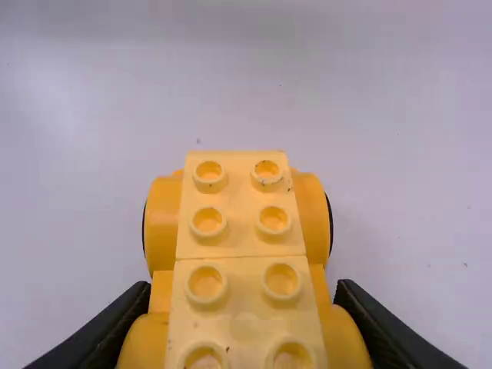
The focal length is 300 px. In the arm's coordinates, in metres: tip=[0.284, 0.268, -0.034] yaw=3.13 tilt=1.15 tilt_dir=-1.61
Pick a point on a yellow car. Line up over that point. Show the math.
Yellow car: pixel (247, 254)
Spot straight below the gripper: (249, 298)
Offset right in the picture ≈ -0.002 m
Offset up in the picture ≈ 0.000 m
Picture right, in the arm's axes = (cos(yaw), sin(yaw)) = (cos(3.13), sin(3.13)) = (-1.000, 0.012)
Picture up, in the arm's axes = (-sin(yaw), cos(yaw)) = (-0.012, -1.000)
Move = offset right * picture right + offset up * picture up = -0.002 * (-1.000, 0.012) + 0.000 * (-0.012, -1.000) = (0.002, 0.000) m
New position = tip + move = (0.284, 0.268) + (0.002, 0.000) = (0.286, 0.268) m
Distance to move = sqrt(0.002^2 + 0.000^2) = 0.002 m
Lined up already (within 0.02 m)? 0.002 < 0.02, so yes
